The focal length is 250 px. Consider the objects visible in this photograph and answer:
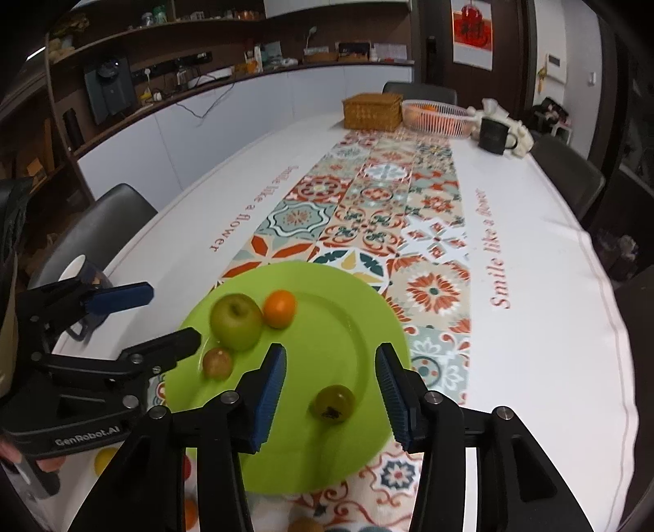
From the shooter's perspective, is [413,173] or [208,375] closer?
[208,375]

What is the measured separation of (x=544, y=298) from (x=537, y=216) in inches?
8.39

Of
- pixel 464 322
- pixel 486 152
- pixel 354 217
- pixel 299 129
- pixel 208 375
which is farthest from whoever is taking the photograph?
pixel 299 129

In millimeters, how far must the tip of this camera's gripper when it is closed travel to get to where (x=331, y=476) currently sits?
94

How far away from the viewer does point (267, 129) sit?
1380 millimetres

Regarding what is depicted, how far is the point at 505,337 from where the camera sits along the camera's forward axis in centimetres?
20.4

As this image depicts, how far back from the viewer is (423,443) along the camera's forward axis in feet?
0.21

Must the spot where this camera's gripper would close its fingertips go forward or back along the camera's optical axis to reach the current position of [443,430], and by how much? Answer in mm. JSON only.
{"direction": "back", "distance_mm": 68}

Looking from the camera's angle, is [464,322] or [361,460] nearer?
[361,460]

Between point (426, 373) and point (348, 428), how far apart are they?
8.2 centimetres

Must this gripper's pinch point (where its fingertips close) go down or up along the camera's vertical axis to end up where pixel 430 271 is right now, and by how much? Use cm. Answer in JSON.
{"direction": "up", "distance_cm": 4.8}

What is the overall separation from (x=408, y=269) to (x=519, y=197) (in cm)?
34.3

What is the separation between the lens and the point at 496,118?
0.54 metres

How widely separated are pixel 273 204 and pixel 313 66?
1.66 metres

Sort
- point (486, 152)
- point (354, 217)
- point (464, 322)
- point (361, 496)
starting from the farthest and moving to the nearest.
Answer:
1. point (486, 152)
2. point (354, 217)
3. point (464, 322)
4. point (361, 496)

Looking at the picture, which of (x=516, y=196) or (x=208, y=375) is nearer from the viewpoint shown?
(x=208, y=375)

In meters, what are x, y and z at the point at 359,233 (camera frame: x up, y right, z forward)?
(0.063, 0.037, 0.323)

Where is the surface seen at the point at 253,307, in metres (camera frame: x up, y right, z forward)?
(-0.021, -0.065, 0.205)

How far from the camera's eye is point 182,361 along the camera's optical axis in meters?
0.20

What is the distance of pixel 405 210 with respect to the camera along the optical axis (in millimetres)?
350

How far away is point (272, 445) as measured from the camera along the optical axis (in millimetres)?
158

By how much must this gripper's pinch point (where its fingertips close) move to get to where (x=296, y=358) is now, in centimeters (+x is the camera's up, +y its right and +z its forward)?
(-3.0, -3.1, 8.2)

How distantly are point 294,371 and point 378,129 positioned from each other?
704 mm

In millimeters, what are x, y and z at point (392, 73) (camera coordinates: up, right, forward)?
(1361, 404, 1194)

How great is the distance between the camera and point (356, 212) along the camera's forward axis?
1.166 ft

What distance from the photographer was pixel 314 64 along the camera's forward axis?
1288 mm

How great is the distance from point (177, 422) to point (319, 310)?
0.18m
